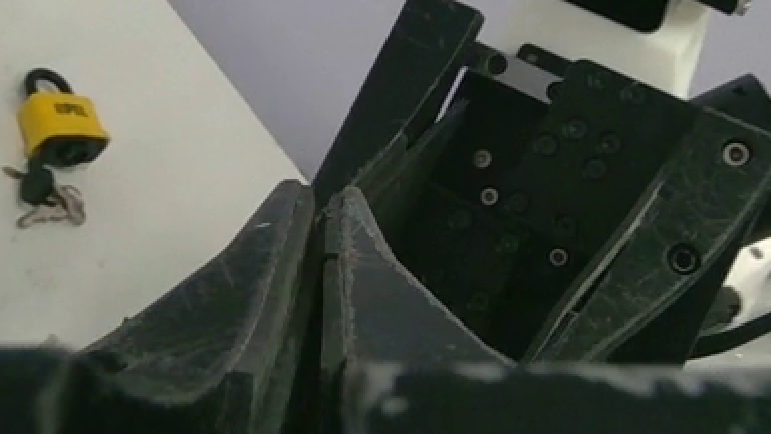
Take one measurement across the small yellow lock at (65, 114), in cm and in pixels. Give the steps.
Real size ≈ 4.4 cm
Edges: (21, 126), (93, 108)
Size in pixels = √((93 − 21)² + (126 − 108)²) = 74 px
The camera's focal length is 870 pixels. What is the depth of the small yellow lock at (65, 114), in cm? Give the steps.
Distance from the camera = focal length × real size ÷ size in pixels = 870 × 4.4 ÷ 74 = 51.7 cm
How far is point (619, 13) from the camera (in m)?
0.251
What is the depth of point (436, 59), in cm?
24.3
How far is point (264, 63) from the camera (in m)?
0.806
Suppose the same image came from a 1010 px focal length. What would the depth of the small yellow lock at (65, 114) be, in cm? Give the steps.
Distance from the camera = focal length × real size ÷ size in pixels = 1010 × 4.4 ÷ 74 = 60.1 cm
